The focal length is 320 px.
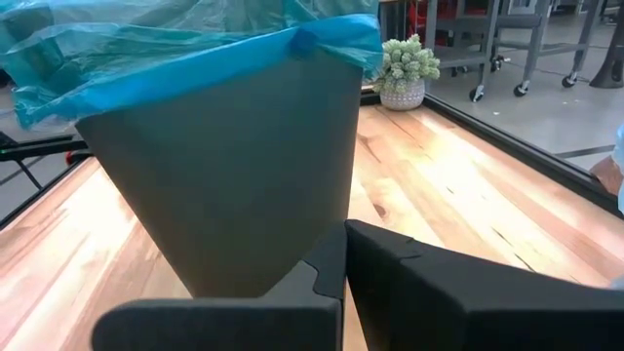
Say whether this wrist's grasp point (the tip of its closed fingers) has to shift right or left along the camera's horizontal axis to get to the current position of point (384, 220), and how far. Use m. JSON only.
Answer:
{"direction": "right", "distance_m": 0.072}

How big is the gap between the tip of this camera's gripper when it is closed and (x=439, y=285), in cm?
6.0

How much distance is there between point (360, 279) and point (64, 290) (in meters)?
0.37

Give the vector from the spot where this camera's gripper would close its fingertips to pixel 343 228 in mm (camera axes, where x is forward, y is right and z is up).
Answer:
(-13, -1, 3)

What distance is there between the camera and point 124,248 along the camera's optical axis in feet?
1.21

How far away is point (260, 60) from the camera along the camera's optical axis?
14.7 cm

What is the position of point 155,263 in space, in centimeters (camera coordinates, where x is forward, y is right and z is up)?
(34.0, -17.1, -9.4)

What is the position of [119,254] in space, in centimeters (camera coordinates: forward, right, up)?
(35.9, -22.2, -8.9)

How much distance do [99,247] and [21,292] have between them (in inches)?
3.05

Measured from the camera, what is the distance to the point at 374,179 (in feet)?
1.45

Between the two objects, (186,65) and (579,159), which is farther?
(579,159)

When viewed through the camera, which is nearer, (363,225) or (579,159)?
(363,225)

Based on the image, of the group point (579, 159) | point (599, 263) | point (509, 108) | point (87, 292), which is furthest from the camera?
point (509, 108)

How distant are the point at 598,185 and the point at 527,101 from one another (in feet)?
9.70

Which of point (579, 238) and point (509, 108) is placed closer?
point (579, 238)

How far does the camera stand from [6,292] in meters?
0.33

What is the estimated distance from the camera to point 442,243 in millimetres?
321

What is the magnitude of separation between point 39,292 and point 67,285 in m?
0.03

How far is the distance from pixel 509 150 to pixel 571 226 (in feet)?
0.56

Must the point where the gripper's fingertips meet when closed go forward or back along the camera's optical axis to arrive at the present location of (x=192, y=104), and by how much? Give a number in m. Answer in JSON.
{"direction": "forward", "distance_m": 0.042}

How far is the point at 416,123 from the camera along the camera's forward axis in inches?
23.88

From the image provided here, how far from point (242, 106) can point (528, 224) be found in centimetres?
32.6

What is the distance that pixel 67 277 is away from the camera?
334 mm

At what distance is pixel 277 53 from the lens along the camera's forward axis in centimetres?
14.9

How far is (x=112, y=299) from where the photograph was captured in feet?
0.99

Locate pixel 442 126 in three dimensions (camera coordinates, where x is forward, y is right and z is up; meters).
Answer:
(0.579, 0.238, 0.094)

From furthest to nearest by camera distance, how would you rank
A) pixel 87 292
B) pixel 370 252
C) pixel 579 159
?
pixel 579 159
pixel 87 292
pixel 370 252
